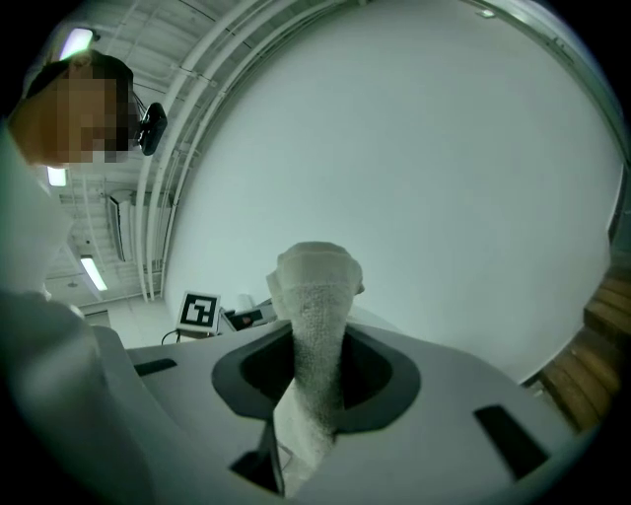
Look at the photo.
**From the camera, how far is the cloth at column 315, row 285? In inches, please. Answer in JSON.**
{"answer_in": 3.4}

**Can you measure pixel column 215, row 276 to the cloth at column 315, row 285? In inches, please. Answer in JSON.**
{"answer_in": 47.9}

**Depth reading at pixel column 254, row 206? In inches, please. Answer in JSON.**
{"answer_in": 28.9}

**For this image, determine the depth of pixel column 361, row 223. In inches, please. Answer in JSON.**
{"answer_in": 19.4}

**What is the depth value of pixel column 215, row 276? In inches, please. Answer in JSON.**
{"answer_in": 39.8}

**quick check: pixel column 434, row 244 or pixel column 321, row 230 closer to cam? Answer in JSON.**
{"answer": "pixel column 434, row 244"}

**Pixel column 347, row 219 and pixel column 385, row 141: distance? In inches, please. Answer in JSON.**
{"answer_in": 12.4}

